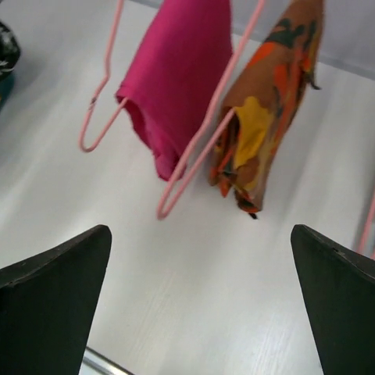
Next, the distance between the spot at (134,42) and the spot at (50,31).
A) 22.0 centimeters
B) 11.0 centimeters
A
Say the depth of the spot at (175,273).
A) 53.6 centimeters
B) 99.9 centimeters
A
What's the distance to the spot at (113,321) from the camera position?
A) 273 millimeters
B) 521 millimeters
B
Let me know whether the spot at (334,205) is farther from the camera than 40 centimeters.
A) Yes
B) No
A
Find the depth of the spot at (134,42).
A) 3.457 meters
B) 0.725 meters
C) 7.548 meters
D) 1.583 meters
B
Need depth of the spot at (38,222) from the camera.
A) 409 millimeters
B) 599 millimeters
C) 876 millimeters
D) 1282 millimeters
B
